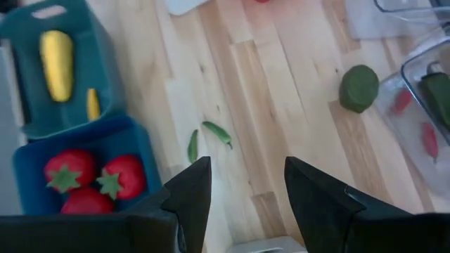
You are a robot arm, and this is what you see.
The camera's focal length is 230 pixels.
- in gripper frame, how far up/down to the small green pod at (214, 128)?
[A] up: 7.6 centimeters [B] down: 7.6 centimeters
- [B]
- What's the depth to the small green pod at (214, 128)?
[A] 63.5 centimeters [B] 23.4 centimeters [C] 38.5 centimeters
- [C]
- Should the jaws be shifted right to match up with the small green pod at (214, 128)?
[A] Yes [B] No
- [B]
